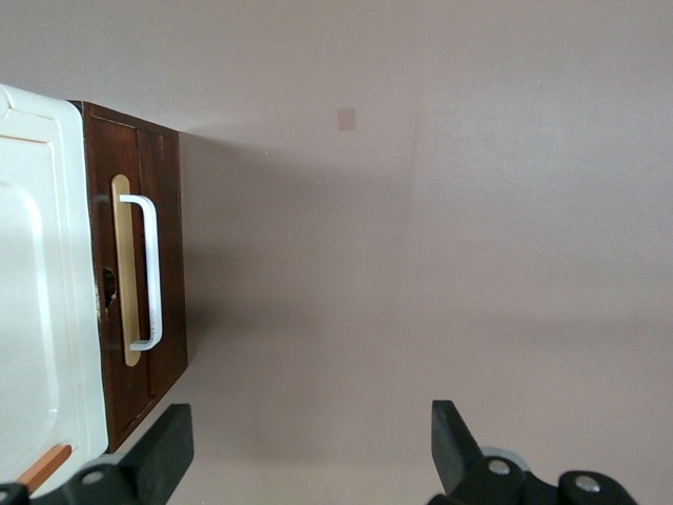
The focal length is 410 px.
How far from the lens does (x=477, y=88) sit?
1.730ft

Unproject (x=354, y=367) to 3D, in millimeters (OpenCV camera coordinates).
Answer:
(23, 164, 610)

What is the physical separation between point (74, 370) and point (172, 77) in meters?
0.381

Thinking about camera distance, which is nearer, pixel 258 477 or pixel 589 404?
pixel 589 404

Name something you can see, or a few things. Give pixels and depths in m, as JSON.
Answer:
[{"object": "handle", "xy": [154, 271], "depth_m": 0.443}, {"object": "copper bar", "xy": [44, 467], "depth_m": 0.320}]

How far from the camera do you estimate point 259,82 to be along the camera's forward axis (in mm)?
533

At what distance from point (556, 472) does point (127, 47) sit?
2.867 ft

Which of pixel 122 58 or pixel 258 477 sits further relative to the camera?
pixel 258 477

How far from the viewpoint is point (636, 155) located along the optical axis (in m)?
0.537

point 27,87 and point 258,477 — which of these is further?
point 258,477

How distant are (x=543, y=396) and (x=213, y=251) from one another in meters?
0.532

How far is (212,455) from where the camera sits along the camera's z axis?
0.647m

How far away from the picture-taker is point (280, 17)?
517 millimetres

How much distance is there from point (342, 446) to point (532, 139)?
0.527 m

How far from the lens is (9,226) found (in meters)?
0.289

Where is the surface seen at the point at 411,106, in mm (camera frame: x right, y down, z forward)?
(95, -199, 534)

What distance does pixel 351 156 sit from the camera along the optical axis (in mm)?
549

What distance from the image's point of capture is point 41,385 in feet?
1.056
